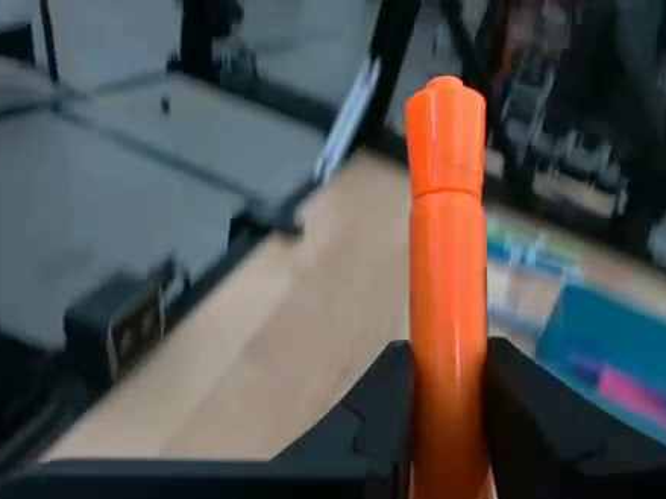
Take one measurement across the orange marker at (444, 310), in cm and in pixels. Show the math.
Physical span ≈ 1.5 cm
Edge pixels: (410, 311), (485, 310)
Span in pixels = √((485 - 410)² + (311 - 310)²) = 75 px
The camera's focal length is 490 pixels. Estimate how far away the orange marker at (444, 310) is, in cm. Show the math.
Distance = focal length × physical span / span in pixels = 490 × 1.5 / 75 = 9.8 cm
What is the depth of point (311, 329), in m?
0.359
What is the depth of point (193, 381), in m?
0.296
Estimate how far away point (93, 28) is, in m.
2.829
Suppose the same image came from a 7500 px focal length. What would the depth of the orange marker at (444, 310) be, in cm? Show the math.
Distance = focal length × physical span / span in pixels = 7500 × 1.5 / 75 = 150.0 cm
